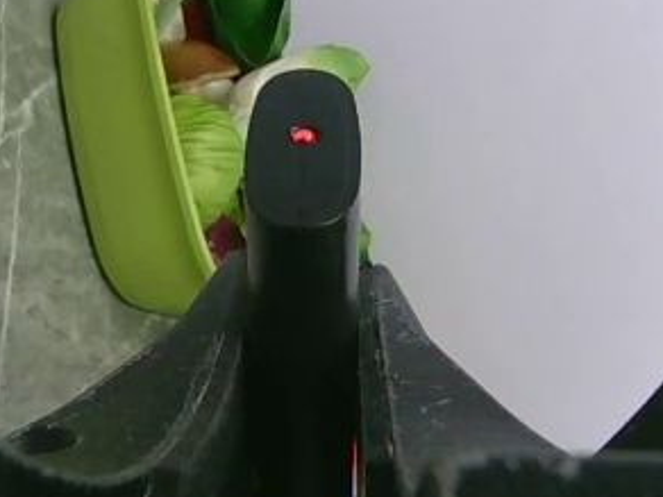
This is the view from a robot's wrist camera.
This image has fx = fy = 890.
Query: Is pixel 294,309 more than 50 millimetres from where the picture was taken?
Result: yes
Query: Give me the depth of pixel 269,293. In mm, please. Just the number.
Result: 100
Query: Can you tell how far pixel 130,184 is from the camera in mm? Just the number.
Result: 561
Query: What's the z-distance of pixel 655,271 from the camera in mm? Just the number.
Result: 843
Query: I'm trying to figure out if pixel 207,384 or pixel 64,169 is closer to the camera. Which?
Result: pixel 207,384
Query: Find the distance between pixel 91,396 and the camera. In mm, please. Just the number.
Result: 91
